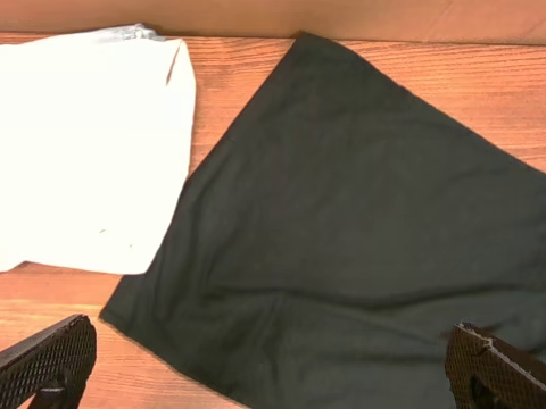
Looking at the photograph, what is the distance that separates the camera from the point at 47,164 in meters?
0.40

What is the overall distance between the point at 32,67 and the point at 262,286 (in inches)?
14.23

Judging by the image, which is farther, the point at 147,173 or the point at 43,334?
the point at 147,173

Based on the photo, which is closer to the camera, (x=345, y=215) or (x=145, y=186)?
(x=145, y=186)

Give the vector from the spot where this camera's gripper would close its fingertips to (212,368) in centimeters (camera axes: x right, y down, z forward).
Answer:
(-7.2, 16.2, 34.2)

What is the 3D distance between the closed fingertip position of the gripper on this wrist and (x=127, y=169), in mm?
336

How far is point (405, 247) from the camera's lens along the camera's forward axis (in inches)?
18.55

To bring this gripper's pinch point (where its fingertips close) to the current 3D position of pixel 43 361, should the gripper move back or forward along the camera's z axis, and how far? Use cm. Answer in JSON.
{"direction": "back", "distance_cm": 2.0}

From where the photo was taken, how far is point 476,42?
1.743ft

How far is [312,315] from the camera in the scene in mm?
452

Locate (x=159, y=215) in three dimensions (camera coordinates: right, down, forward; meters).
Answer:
(-0.130, 0.012, 0.424)

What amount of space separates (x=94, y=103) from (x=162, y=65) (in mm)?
90

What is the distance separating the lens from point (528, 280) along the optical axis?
46.4 cm

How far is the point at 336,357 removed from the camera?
442 mm

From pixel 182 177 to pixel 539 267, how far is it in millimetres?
460

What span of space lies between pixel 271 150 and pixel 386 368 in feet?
1.01

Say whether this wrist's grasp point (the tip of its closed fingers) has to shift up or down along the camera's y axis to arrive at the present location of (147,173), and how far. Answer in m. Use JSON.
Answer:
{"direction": "up", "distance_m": 0.068}

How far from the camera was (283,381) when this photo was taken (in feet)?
1.43

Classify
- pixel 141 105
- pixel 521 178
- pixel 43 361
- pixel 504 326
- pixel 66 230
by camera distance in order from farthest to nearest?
pixel 521 178 → pixel 504 326 → pixel 141 105 → pixel 66 230 → pixel 43 361

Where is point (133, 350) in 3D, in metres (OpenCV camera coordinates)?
(-0.167, 0.175, 0.441)

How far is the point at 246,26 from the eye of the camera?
19.96 inches

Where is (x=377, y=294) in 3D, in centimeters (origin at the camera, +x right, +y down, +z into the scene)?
(12.9, 11.2, 45.8)

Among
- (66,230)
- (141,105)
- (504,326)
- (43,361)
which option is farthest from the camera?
(504,326)

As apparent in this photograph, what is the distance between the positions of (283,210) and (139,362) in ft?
0.83

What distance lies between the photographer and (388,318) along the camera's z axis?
452 mm

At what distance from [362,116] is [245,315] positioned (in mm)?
306
